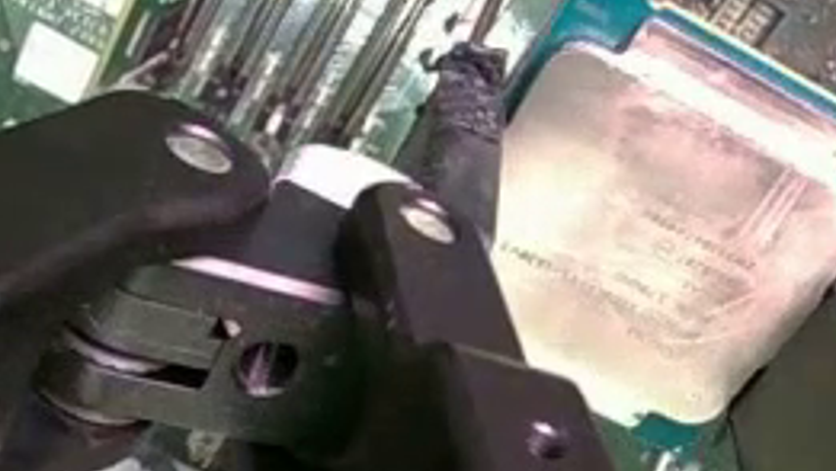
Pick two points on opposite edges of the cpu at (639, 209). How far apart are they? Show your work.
Real size ≈ 4.1 cm
Edges: (503, 130), (808, 306)
Size in pixels = sqrt((808 - 503)^2 + (306 - 130)^2) = 352 px
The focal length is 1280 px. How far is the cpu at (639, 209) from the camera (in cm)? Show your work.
Depth = focal length * real size / size in pixels = 1280 * 4.1 / 352 = 14.9 cm
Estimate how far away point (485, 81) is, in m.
0.141
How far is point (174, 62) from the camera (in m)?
0.217
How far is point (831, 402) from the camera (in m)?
0.140
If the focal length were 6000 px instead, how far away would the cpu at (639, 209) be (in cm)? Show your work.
Depth = focal length * real size / size in pixels = 6000 * 4.1 / 352 = 69.9 cm
